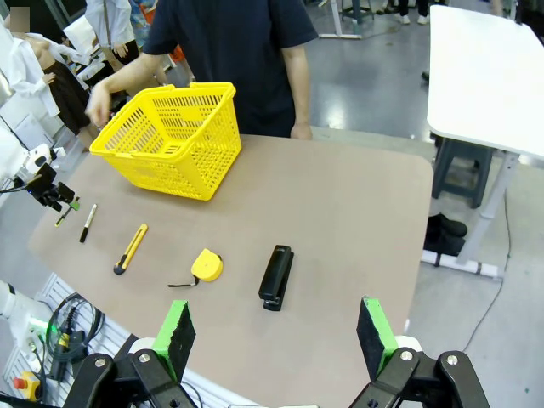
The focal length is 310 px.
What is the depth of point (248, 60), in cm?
78.0
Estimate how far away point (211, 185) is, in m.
0.709
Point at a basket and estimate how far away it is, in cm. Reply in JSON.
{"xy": [174, 138], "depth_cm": 90.5}
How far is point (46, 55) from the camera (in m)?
1.635
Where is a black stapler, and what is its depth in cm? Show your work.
Pixel: (276, 275)
Edges: (267, 309), (283, 246)
Span in pixels = sqrt((283 - 267)^2 + (309 - 246)^2) = 65 px
Physical span ≈ 11.7 cm
Distance from the camera = focal length * physical span / span in pixels = 310 * 11.7 / 65 = 55.8 cm
